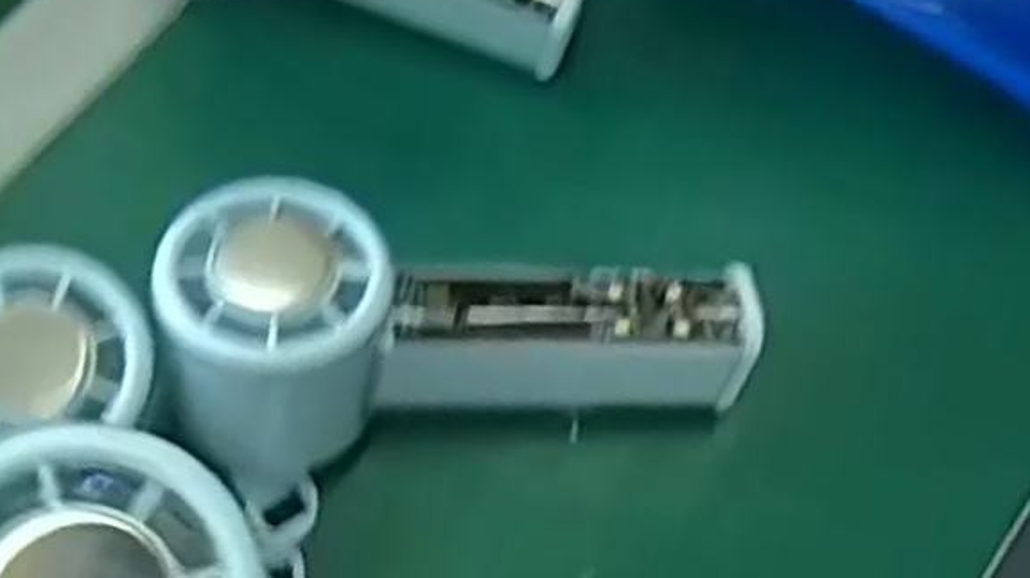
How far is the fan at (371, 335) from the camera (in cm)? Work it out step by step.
Endpoints: (168, 390), (753, 277)
Actual size: about 15.3 cm
Apparent size = sqrt((753 - 168)^2 + (390 - 277)^2) = 596 px
Focal length: about 1220 px
Distance from the camera = focal length * actual size / apparent size = 1220 * 15.3 / 596 = 31.3 cm
